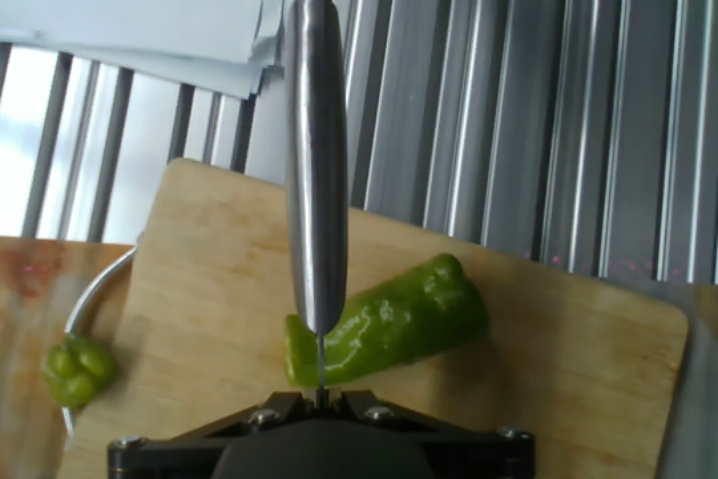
Prompt: How wide is the glossy green chili pepper at 80,367, so I know how far to open the claw in inches? Tell me briefly.
Response: About 1.5 inches, judging by the image.

Prompt: Depth-wise, the glossy green chili pepper at 80,367 or the knife at 317,172: which comes first? Answer in a sentence.
Response: That's the knife.

